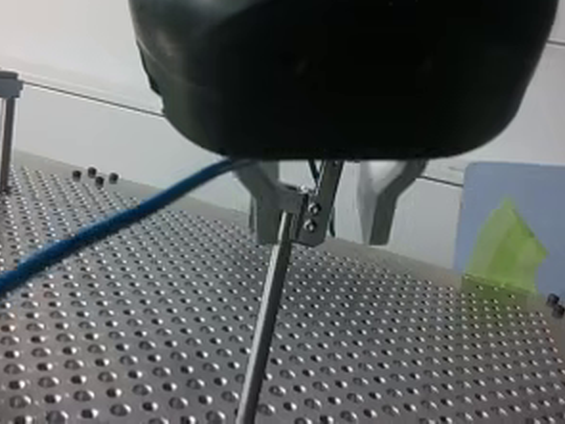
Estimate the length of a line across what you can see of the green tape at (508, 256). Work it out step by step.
Real size ≈ 6.9 cm
Edges: (479, 234), (544, 256)
Size in pixels = √((544 - 479)² + (256 - 234)²) = 69 px
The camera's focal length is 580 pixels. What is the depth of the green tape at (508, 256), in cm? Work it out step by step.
Depth = focal length · real size / size in pixels = 580 · 6.9 / 69 = 58.0 cm
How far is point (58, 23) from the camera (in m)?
1.480
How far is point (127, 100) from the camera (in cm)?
119.7
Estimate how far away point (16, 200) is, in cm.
54.2
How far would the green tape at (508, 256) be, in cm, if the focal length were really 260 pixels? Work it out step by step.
Depth = focal length · real size / size in pixels = 260 · 6.9 / 69 = 26.0 cm
